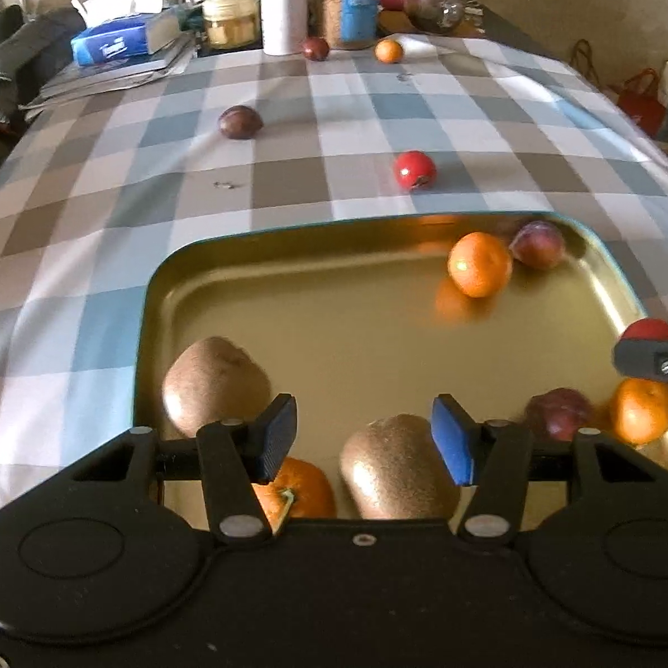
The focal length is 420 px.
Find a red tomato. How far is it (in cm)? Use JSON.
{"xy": [413, 167], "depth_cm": 31.4}
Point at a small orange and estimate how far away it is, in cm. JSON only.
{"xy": [478, 263], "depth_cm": 25.0}
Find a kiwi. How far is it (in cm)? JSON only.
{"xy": [215, 381], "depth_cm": 18.0}
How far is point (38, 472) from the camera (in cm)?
17.8
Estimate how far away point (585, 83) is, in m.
0.548
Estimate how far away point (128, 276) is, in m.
0.266
